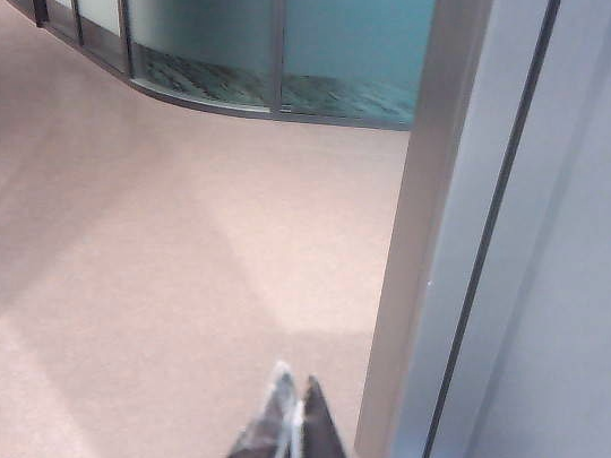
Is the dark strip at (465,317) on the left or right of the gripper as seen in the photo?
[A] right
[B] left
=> A
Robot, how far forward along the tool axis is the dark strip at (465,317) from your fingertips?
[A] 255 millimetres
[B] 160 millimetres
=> B
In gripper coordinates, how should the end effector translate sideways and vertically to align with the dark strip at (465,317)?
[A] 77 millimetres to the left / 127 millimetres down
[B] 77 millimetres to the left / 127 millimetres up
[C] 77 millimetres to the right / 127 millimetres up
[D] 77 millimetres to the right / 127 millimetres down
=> D
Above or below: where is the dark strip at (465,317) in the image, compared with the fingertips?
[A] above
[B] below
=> A
